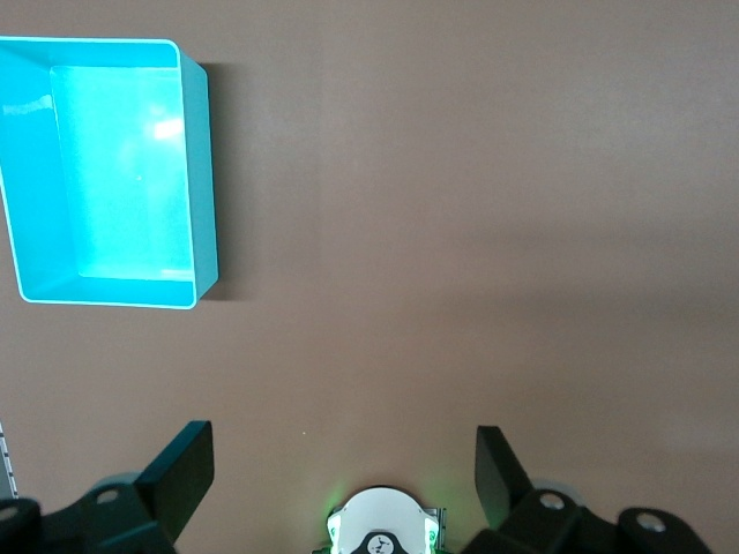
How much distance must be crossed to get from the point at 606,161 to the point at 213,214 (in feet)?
1.822

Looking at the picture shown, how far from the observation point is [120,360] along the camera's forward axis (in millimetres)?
715

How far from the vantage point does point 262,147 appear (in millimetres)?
625

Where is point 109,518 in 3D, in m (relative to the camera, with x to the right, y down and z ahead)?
(-0.057, 0.051, 0.096)

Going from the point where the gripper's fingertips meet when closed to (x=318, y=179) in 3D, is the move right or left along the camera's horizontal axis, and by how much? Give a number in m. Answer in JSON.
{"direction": "left", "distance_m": 0.067}

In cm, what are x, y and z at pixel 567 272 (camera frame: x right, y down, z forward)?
(28.3, -1.3, 65.0)

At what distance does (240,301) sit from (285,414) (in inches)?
7.87

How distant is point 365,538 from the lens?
678 millimetres

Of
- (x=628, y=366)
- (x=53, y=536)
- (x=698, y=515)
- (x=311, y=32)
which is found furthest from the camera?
(x=698, y=515)

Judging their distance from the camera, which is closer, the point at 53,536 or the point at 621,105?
the point at 53,536

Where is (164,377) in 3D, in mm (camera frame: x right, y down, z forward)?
(-337, 155, 718)

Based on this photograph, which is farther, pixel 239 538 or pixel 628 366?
pixel 239 538

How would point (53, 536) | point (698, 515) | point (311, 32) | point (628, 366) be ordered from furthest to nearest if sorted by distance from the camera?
point (698, 515), point (628, 366), point (311, 32), point (53, 536)

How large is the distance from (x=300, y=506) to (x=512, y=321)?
1.564 ft

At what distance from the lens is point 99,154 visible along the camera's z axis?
0.636 m

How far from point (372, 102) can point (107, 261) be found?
45.9 centimetres

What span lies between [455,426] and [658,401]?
318mm

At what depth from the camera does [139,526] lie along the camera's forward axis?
0.090m

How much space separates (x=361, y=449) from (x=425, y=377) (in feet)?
0.541

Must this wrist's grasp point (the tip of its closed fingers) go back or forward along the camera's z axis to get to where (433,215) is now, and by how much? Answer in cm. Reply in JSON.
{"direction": "forward", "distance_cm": 47.4}

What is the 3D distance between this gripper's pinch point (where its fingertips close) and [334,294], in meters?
0.512

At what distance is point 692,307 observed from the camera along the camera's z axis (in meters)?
0.654

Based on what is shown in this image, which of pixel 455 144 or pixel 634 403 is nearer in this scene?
pixel 455 144

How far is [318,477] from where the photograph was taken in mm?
751

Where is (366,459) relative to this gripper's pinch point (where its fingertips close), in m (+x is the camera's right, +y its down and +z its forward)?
(-0.001, 0.233, 0.575)

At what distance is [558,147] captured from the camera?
609mm

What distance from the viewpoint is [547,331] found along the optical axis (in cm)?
67.2
